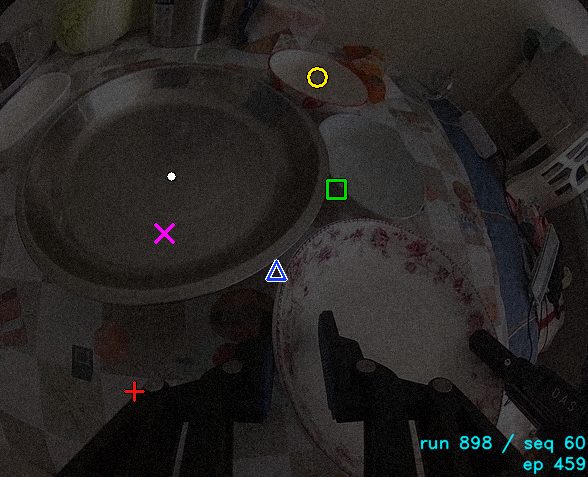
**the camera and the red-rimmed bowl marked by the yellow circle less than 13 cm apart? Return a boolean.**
False

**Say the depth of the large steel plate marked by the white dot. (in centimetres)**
16.9

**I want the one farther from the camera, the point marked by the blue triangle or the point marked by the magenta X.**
point marked by the blue triangle

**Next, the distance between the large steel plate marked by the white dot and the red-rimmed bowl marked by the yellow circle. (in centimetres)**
22.4

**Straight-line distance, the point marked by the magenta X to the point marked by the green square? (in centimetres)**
12.6

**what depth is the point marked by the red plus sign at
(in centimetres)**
12.6

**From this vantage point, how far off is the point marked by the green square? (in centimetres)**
18.7

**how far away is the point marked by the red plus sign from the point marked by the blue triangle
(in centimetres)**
14.4

